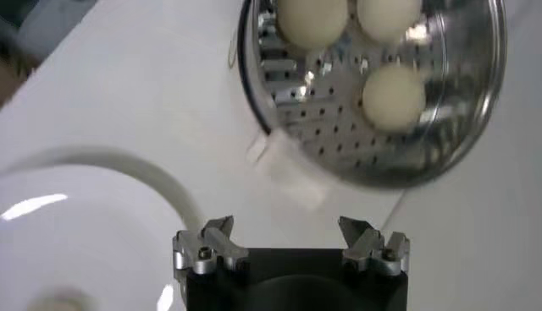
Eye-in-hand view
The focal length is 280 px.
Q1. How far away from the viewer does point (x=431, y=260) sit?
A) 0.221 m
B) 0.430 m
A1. B

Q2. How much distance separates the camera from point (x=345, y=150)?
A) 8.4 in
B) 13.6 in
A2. B

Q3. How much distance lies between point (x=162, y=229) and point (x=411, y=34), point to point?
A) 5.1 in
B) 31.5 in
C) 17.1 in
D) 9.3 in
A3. C

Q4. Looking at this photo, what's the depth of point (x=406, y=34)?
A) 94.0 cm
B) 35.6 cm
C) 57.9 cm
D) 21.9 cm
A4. B

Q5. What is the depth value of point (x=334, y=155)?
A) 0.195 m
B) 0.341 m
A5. B

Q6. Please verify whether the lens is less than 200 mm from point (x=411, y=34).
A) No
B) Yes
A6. A

